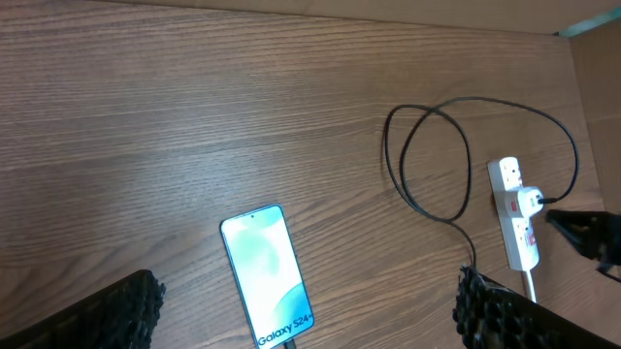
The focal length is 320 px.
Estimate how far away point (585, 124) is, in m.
0.777
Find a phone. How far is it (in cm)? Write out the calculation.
Pixel: (255, 233)
Endpoints: (237, 286), (298, 268)
Size in the image = sqrt((298 - 237)^2 + (286 - 268)^2) = 64 px
Physical size: about 7.4 cm
Distance from the camera = focal length * physical size / size in the image = 320 * 7.4 / 64 = 37.0 cm
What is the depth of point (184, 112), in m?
0.355
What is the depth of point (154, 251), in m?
0.327
